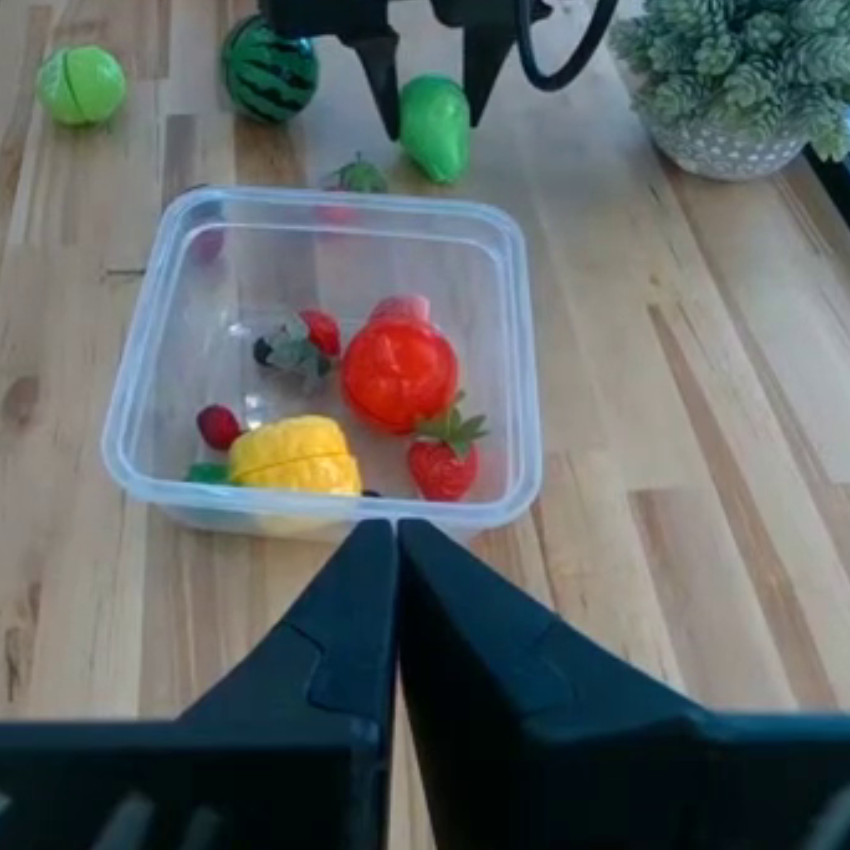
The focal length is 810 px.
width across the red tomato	54 mm
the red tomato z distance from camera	364 mm
